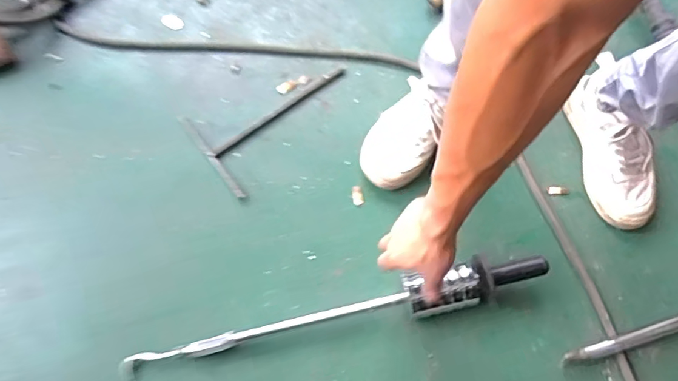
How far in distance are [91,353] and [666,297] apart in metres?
0.879

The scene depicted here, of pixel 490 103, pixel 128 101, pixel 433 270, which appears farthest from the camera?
pixel 128 101

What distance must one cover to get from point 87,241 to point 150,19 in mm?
436

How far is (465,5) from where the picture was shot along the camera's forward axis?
0.503 meters

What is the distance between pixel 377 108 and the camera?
2.655ft

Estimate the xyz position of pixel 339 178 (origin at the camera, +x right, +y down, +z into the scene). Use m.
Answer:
(0.001, -0.021, 0.771)

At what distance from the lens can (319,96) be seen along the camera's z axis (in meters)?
0.812

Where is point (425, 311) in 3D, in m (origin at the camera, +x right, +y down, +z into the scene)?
(0.122, 0.171, 0.650)

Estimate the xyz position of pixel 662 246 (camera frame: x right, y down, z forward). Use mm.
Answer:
(531, 91, 753)

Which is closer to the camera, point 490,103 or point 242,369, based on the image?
point 490,103

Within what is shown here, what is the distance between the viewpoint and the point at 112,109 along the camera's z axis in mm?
819

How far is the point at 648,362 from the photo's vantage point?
680 millimetres

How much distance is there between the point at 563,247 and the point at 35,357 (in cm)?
82.6

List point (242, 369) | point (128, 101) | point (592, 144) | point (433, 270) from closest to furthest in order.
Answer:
point (433, 270) → point (242, 369) → point (592, 144) → point (128, 101)

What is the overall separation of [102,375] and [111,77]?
51.4 centimetres

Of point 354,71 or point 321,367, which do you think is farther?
point 354,71

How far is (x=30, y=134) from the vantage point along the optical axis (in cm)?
81.1

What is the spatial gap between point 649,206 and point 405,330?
1.396 feet

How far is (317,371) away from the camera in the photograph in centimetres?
66.4

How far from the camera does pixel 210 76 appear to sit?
830 mm

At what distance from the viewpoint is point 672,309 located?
0.703 m

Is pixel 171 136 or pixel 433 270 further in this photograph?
pixel 171 136

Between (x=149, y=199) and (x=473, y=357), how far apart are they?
1.856 ft
